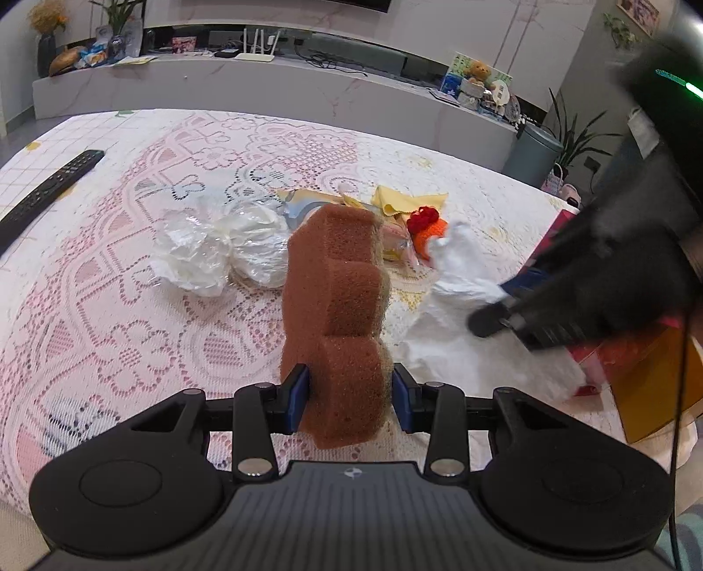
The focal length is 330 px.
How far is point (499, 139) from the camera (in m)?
1.53
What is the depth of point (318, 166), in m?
0.38
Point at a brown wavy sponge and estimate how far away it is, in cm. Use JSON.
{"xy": [335, 290], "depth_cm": 13.1}
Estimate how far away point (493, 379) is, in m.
0.18
